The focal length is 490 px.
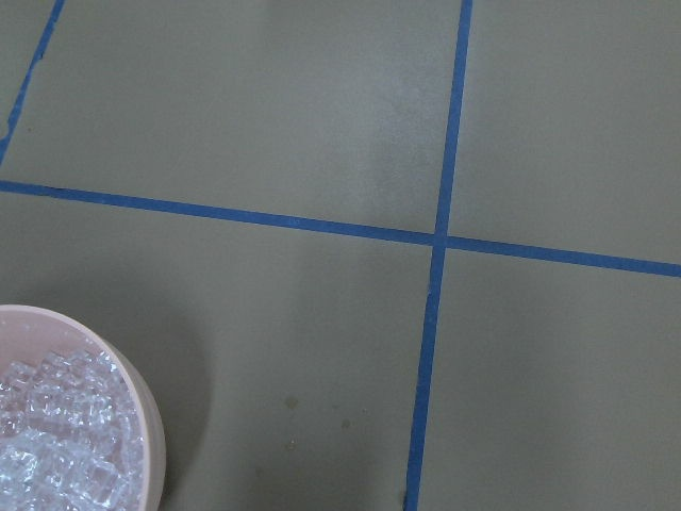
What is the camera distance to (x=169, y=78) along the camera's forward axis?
1.515ft

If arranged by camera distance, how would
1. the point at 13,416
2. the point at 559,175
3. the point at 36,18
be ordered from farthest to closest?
the point at 36,18
the point at 559,175
the point at 13,416

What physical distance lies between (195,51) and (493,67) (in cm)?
27.8

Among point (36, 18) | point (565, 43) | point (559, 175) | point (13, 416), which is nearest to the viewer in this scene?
point (13, 416)

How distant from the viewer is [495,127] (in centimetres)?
42.6

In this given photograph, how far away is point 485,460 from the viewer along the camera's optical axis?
351 mm

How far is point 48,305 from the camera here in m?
0.406

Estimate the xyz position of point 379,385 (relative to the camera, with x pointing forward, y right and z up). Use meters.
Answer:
(0.371, 0.028, -0.099)

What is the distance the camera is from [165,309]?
39.8cm

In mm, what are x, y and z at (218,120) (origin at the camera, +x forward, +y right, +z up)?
(445, -111, 120)

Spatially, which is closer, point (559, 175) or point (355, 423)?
point (355, 423)

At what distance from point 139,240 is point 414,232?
0.758 ft

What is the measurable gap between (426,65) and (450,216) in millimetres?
148

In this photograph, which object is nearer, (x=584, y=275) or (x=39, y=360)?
(x=39, y=360)

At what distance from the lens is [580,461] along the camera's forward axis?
34.7 centimetres

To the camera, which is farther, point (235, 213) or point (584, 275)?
point (235, 213)

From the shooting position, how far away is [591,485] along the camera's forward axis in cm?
34.2

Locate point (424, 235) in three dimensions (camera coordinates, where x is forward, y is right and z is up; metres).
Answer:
(0.402, 0.067, 0.015)

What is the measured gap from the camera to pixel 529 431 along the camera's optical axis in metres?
0.355

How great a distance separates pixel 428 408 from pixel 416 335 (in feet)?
0.176

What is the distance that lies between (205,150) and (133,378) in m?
0.217

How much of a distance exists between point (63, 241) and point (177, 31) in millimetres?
226

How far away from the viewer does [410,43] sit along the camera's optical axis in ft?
1.496
